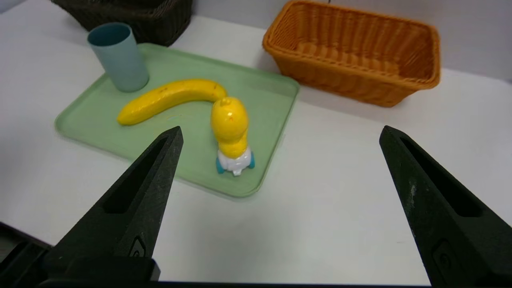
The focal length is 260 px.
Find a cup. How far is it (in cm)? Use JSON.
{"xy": [109, 50], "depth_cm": 41.2}
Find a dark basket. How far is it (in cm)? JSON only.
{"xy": [157, 18], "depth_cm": 49.3}
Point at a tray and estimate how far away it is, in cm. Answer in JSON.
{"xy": [265, 90], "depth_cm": 50.4}
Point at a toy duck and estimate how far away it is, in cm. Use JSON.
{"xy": [230, 119], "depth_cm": 31.8}
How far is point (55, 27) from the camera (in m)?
0.628
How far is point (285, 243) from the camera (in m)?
0.340
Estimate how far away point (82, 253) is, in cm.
6.0
